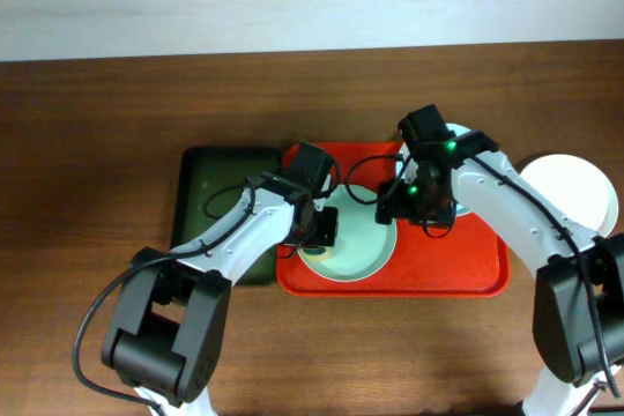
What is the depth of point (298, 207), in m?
0.661
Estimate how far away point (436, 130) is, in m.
0.701
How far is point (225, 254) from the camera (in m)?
0.516
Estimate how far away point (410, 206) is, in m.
0.782
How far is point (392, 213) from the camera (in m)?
0.780
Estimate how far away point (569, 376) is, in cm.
48.8
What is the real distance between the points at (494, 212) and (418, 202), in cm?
20.1
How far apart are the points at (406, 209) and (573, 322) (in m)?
0.355
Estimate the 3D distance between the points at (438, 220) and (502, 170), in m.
0.223
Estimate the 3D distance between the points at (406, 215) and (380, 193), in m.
0.055
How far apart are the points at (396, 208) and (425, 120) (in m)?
0.145
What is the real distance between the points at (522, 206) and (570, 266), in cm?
9.1
